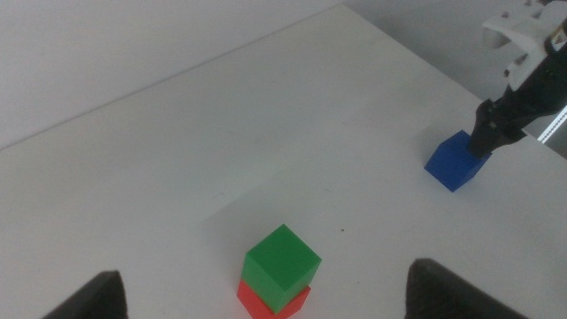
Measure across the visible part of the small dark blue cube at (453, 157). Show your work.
True size ≈ 5.8 cm
Opposite edges: (439, 145), (474, 175)
Size in pixels = √((474 - 439)² + (175 - 145)²) = 46 px
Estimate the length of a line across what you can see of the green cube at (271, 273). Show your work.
True size ≈ 6.5 cm
Opposite edges: (254, 290), (304, 243)
Size in pixels = √((304 - 254)² + (290 - 243)²) = 69 px
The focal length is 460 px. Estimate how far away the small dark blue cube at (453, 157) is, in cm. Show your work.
Distance from the camera = focal length × true size / size in pixels = 460 × 5.8 / 46 = 58.0 cm
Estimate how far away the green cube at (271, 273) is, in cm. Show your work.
Distance from the camera = focal length × true size / size in pixels = 460 × 6.5 / 69 = 43.3 cm
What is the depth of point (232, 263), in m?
0.518
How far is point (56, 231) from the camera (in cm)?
52.3
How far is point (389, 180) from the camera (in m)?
0.619
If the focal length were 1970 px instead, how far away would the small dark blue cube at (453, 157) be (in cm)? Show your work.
Distance from the camera = focal length × true size / size in pixels = 1970 × 5.8 / 46 = 248.4 cm
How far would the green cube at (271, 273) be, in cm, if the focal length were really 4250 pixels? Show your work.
Distance from the camera = focal length × true size / size in pixels = 4250 × 6.5 / 69 = 400.4 cm
